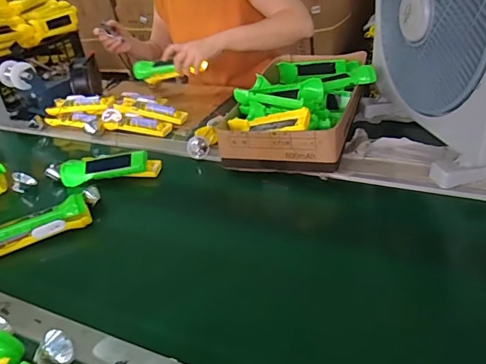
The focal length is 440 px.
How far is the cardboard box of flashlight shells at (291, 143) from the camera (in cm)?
84.2
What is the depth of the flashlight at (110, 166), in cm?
83.5
